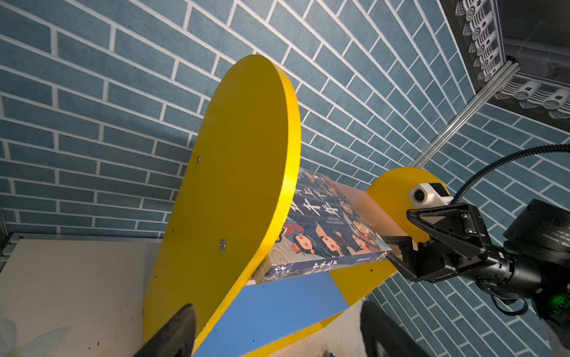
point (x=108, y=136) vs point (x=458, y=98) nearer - Point (x=108, y=136).
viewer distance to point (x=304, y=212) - 23.6 centimetres.
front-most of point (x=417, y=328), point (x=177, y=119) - Point (x=177, y=119).
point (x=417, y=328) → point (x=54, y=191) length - 121.1 centimetres.
